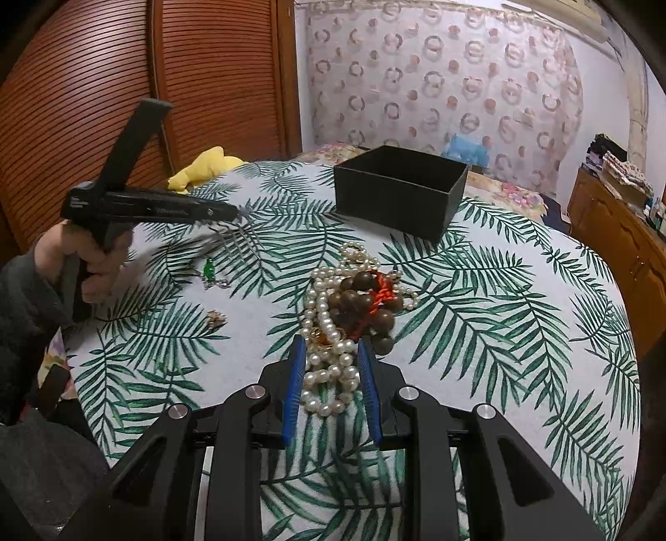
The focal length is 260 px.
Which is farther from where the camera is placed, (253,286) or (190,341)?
(253,286)

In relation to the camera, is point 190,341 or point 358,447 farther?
point 190,341

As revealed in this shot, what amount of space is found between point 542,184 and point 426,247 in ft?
6.810

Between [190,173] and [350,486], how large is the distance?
0.812m

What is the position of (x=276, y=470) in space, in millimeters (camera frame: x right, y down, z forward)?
(-30, 103, 109)

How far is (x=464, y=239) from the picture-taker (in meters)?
0.249

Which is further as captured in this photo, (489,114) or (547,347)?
(489,114)

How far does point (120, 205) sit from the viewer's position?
0.433 ft

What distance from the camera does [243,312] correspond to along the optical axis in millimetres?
193

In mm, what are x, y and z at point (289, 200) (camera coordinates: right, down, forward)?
(-56, -108, 330)

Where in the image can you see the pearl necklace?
[329,375]

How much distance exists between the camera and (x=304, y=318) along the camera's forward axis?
186 millimetres

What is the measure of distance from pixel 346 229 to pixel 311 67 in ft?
7.773

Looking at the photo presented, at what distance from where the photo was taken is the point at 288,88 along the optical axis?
115.3 cm

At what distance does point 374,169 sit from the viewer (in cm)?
33.1

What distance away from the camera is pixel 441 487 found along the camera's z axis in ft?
0.132

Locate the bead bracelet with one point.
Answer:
(362, 308)

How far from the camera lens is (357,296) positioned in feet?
0.500

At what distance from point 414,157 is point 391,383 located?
1.053ft

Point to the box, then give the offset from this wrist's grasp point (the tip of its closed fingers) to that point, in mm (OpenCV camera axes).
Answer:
(400, 192), offset (65, -122, 103)
